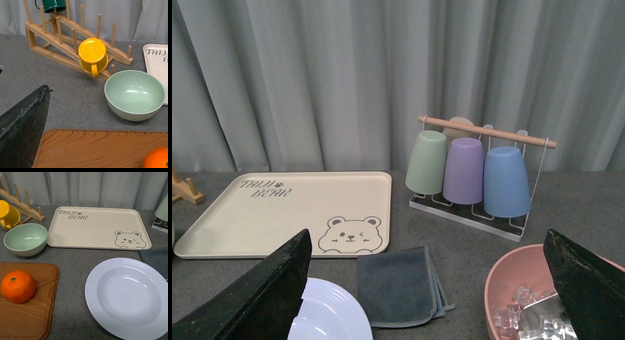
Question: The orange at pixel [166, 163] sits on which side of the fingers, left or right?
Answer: Right.

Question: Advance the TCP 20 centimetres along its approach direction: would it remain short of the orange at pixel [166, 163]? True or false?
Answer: False.

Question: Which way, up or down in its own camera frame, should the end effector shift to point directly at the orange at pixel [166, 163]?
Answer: Down.

